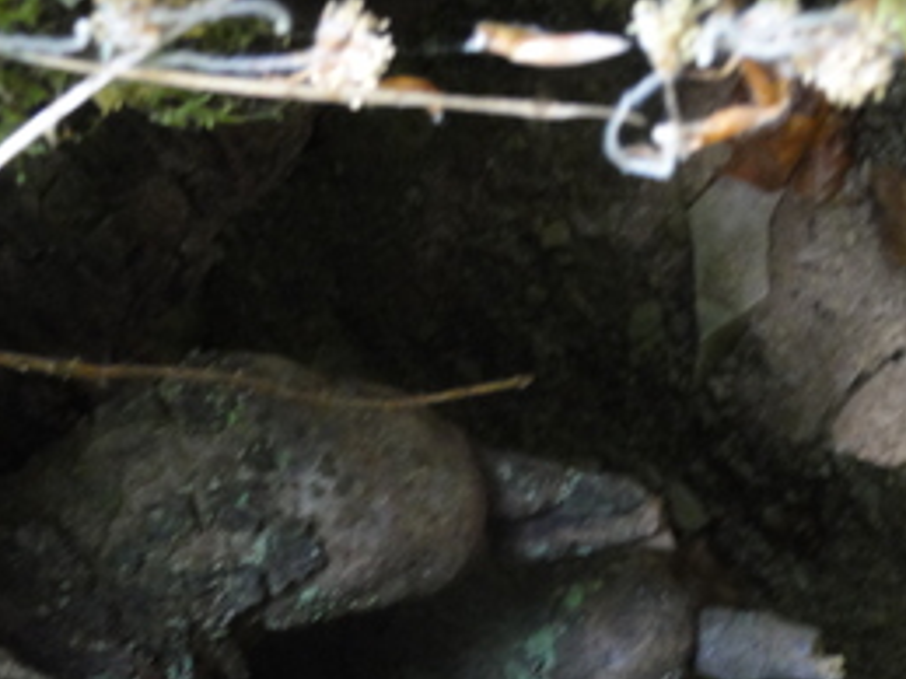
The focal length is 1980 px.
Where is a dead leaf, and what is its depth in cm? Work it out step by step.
Pixel: (543, 47)
Endpoints: (466, 43), (624, 50)
Size in the image = √((624 - 466)² + (50 - 43)²) = 158 px
Physical size ≈ 2.9 cm
Depth = focal length · physical size / size in the image = 1980 · 2.9 / 158 = 36.3 cm
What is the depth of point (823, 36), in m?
0.345
